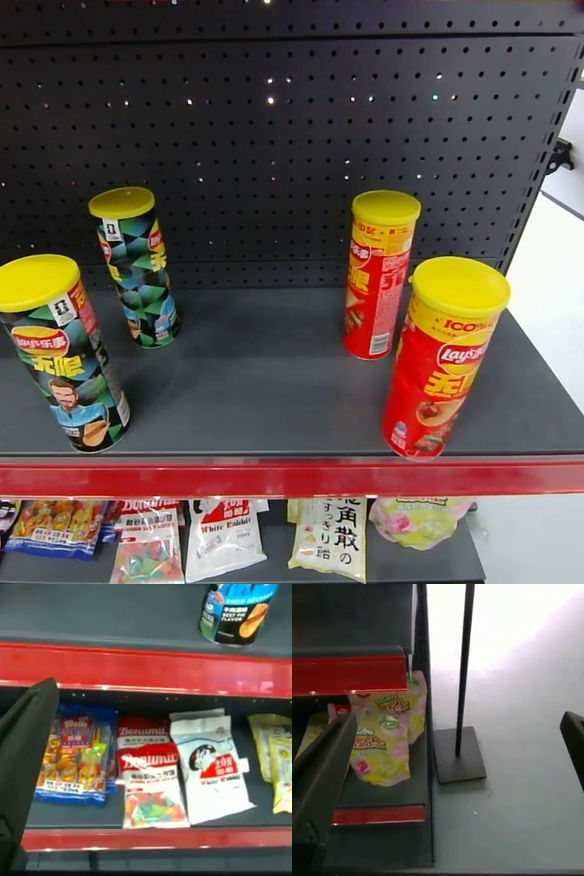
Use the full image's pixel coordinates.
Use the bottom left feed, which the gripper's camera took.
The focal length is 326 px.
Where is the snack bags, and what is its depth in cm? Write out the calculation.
Pixel: (141, 773)
Edge pixels: (150, 744), (156, 826)
Apparent span = √((156 − 150)² + (826 − 744)²) = 82 px
Real span ≈ 16.1 cm
Distance = focal length × real span ÷ apparent span = 326 × 16.1 ÷ 82 = 64.0 cm
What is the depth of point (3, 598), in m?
0.343
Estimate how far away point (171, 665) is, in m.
0.305
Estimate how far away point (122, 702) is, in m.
0.755
